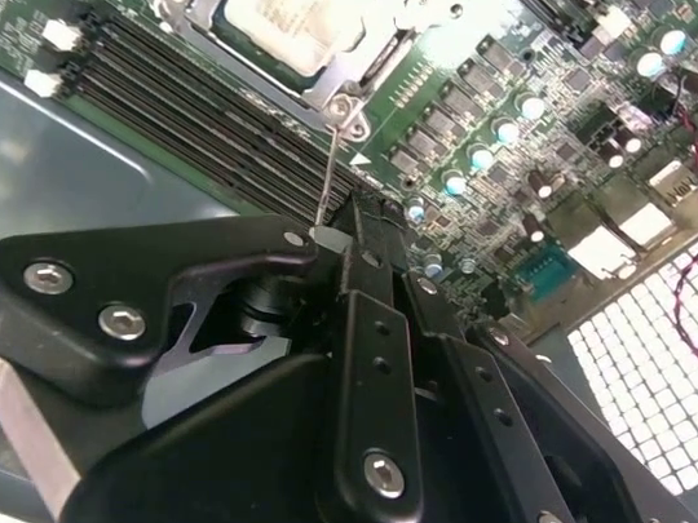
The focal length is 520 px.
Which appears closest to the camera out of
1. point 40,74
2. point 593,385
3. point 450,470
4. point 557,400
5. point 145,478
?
point 145,478

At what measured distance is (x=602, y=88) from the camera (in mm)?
194

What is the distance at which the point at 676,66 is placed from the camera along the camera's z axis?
0.620 ft

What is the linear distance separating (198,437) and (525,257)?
0.671ft

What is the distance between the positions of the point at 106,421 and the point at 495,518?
53 millimetres

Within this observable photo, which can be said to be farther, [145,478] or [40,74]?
[40,74]

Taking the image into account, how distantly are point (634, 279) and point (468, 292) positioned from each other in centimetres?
7.3

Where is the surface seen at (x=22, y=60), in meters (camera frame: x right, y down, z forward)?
(-0.125, -0.077, 0.188)

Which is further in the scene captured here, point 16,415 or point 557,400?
point 557,400

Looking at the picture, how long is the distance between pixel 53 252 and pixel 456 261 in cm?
19.4

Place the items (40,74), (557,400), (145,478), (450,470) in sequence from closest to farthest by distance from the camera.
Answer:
(145,478) < (450,470) < (557,400) < (40,74)

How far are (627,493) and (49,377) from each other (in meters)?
0.09

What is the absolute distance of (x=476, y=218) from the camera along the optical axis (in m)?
0.23

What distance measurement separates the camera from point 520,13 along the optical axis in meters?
0.18

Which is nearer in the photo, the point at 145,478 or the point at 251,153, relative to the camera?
the point at 145,478

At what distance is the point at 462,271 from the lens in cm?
24.6

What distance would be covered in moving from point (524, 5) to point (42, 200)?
0.20 meters

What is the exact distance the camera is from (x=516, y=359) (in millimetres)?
112

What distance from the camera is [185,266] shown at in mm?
85

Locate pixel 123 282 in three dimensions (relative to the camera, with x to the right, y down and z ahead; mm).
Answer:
(-34, 3, 75)

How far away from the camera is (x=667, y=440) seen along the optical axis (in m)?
0.17

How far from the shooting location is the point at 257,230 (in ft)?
0.35

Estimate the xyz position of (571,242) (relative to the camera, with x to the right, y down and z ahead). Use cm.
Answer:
(8.8, -0.8, 20.5)
